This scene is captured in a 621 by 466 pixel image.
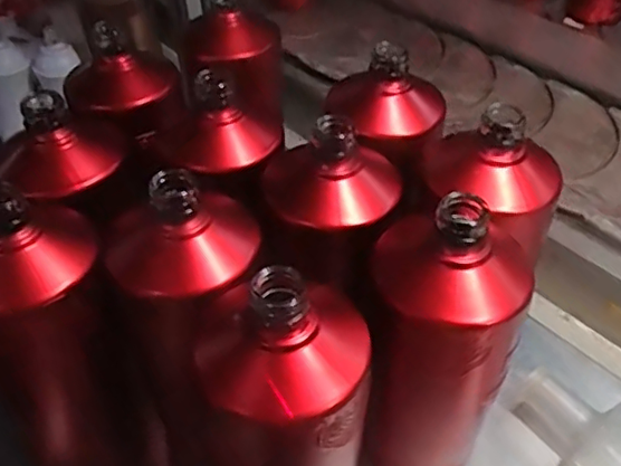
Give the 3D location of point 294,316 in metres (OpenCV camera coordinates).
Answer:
(-0.007, 0.036, 0.276)

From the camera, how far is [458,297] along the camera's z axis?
314 millimetres

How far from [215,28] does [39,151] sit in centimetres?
19.4

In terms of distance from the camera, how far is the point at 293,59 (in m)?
0.811

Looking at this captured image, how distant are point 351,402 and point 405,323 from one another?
5.6cm

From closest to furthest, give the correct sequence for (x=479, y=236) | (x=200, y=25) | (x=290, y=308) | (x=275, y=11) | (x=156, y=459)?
(x=290, y=308) < (x=479, y=236) < (x=156, y=459) < (x=200, y=25) < (x=275, y=11)

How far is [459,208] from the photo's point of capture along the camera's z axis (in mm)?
317

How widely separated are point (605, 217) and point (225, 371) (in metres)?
0.422

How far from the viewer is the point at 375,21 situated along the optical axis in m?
0.871

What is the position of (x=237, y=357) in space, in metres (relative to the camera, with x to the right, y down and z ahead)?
(-0.034, 0.057, 0.300)

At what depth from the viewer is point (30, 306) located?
1.066 ft

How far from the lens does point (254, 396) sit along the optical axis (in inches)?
11.19

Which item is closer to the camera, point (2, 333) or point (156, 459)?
point (2, 333)

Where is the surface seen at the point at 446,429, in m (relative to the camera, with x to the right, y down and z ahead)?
(0.080, 0.116, 0.384)

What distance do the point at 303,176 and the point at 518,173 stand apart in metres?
0.126

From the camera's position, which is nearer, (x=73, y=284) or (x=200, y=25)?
(x=73, y=284)

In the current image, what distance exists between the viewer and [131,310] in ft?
1.138

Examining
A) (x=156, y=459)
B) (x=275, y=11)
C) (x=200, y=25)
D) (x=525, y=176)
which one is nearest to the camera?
(x=525, y=176)

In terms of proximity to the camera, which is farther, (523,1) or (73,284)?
(523,1)

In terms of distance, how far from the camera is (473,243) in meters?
0.318

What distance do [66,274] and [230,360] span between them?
100 millimetres

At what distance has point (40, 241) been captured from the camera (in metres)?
0.331

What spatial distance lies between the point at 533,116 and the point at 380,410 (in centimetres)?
45.0
